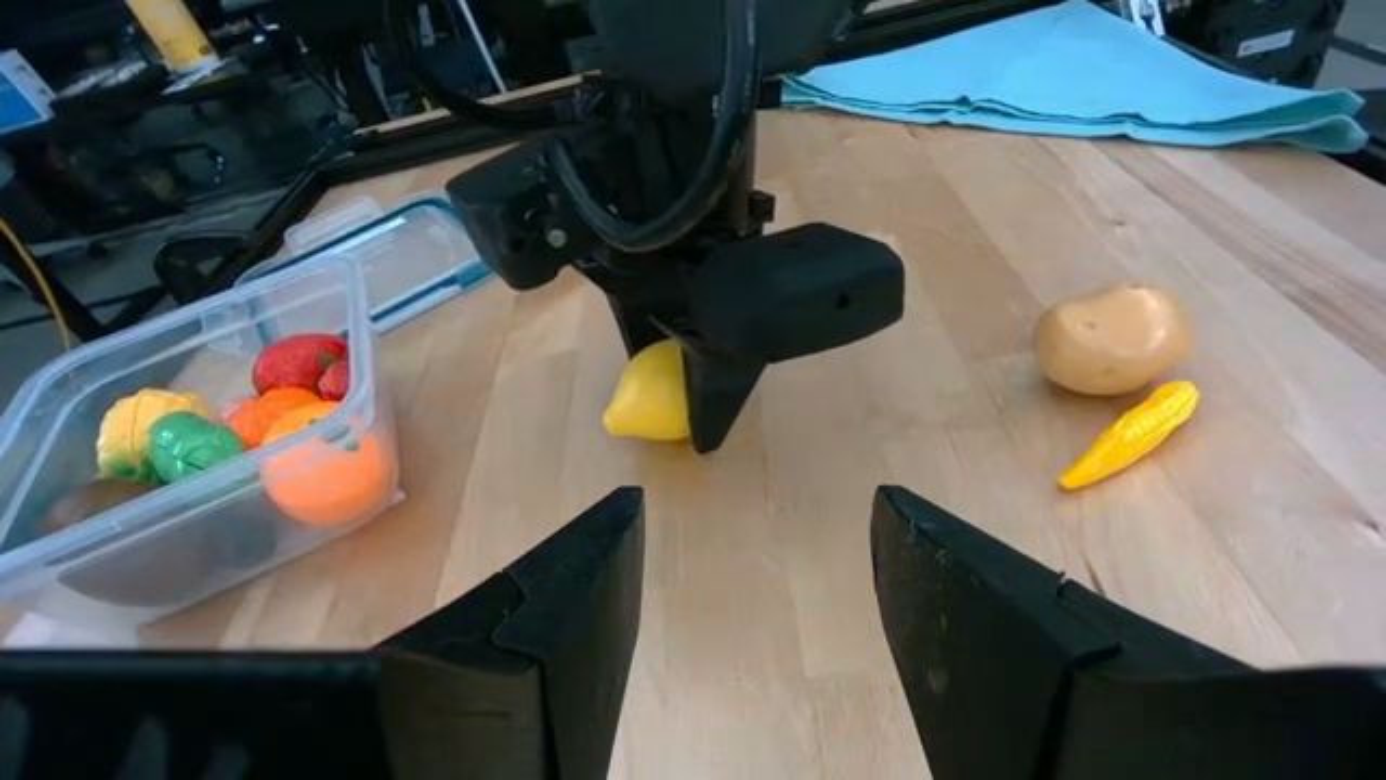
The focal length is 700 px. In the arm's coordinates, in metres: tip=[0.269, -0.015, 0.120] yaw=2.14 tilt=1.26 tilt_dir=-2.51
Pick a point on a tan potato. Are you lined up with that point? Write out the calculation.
Tan potato: at (1114, 336)
Where the gripper would land if it went straight down: below the image
Offset right in the image ≈ 0.131 m
Offset up in the image ≈ 0.148 m
Image right, in the arm's axes = (cos(yaw), sin(yaw)) = (cos(2.14), sin(2.14)) = (-0.539, 0.842)
Image up, in the arm's axes = (-sin(yaw), cos(yaw)) = (-0.842, -0.539)
Move = offset right · image right + offset up · image up = 0.131 · (-0.539, 0.842) + 0.148 · (-0.842, -0.539) = (-0.195, 0.031) m
New position = tip + move = (0.269, -0.015) + (-0.195, 0.031) = (0.074, 0.016) m
Length of the move = √((-0.195)² + 0.031²) = 0.197 m
Lined up (within 0.02 m)? 0.197 ≥ 0.02, so no
